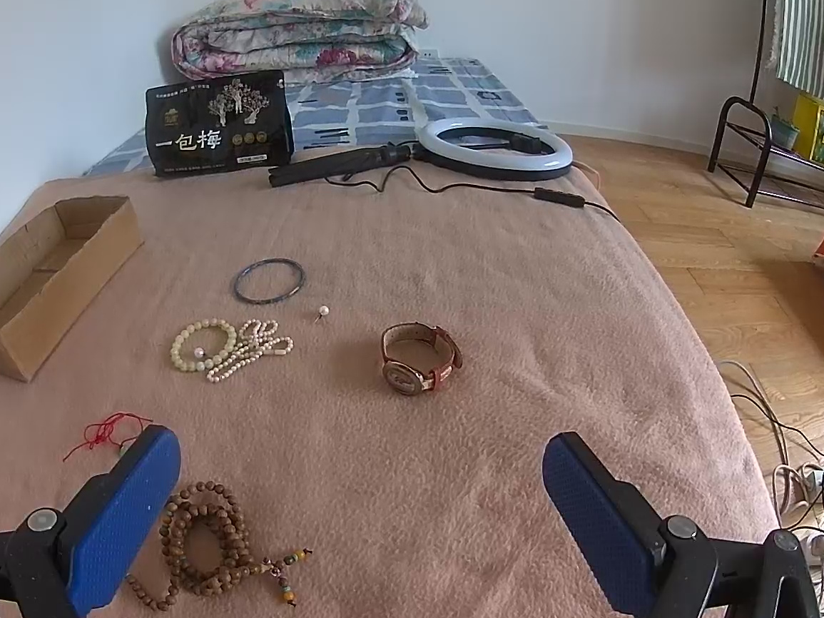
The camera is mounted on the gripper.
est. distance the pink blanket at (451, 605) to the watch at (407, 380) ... 0.161 meters
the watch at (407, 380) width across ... 0.059 meters
